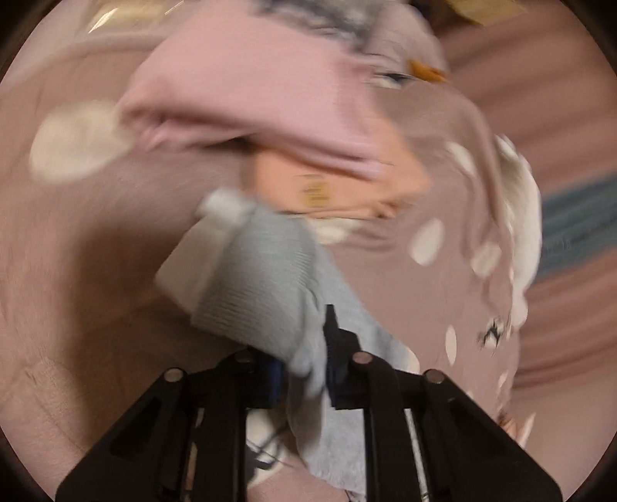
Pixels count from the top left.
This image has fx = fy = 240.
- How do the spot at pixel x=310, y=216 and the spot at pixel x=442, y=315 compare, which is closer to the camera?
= spot at pixel x=310, y=216
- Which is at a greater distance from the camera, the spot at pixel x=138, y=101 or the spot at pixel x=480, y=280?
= spot at pixel x=480, y=280
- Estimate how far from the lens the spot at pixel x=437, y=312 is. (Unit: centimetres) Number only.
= 34.4
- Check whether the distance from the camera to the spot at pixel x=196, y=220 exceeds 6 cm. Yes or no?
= yes
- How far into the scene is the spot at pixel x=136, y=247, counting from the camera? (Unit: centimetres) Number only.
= 10.7
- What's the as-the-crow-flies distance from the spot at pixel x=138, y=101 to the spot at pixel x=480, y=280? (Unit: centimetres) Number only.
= 56.2
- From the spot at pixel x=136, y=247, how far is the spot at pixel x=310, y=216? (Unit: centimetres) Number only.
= 13.1
